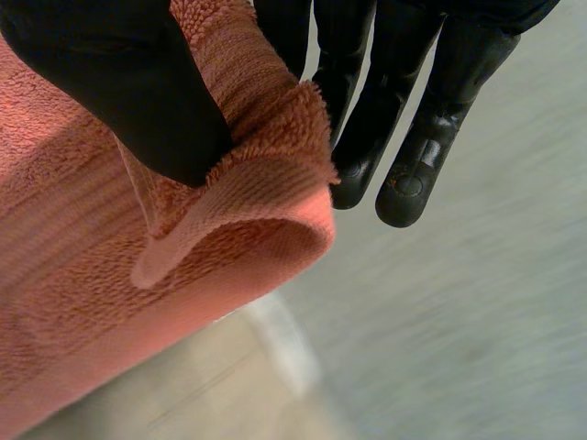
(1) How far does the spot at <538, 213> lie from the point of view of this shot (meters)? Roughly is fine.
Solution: 0.52
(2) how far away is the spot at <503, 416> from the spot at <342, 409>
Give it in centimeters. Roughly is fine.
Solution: 26
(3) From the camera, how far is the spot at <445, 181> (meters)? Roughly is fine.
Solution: 0.54
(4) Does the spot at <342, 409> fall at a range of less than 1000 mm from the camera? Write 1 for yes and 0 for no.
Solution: 1
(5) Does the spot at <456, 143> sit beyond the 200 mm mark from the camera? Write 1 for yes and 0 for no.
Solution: 1
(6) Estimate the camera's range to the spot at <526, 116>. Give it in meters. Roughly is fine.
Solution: 0.50
